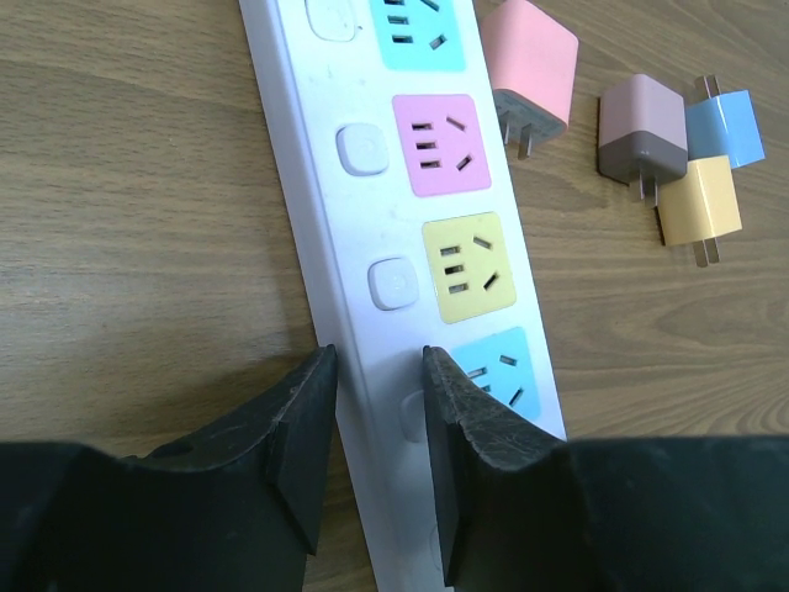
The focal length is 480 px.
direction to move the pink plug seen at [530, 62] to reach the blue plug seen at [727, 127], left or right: right
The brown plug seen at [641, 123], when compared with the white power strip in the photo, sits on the right.
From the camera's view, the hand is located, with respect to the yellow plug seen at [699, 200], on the left.
